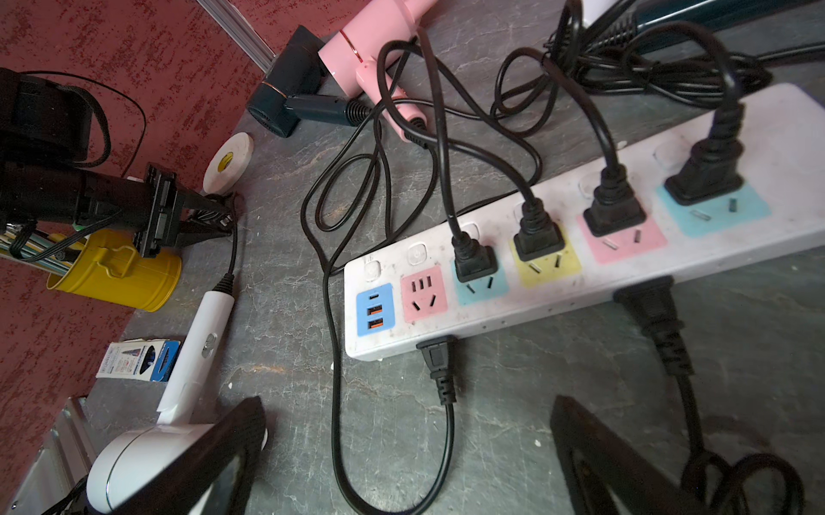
<question>Which direction, right or left, must x grow across the image so that the power strip at (x=720, y=234) gets a larger x than the free pink socket at (x=422, y=286)?</question>
<answer>Right</answer>
<question>When pixel columns are numbered from the right, which object has the smaller column index, the free pink socket at (x=422, y=286) or the power strip at (x=720, y=234)?</question>
<answer>The power strip</answer>
<question>If you ran a tape measure from the lens to each object, which of the free pink socket at (x=422, y=286) or the power strip at (x=720, y=234) would give the smaller reading?</question>
<answer>The power strip</answer>
<question>Moving at the same steady speed straight from the camera, which could the gripper reach first, the power strip at (x=720, y=234) or the free pink socket at (x=422, y=286)?</question>
<answer>The power strip</answer>
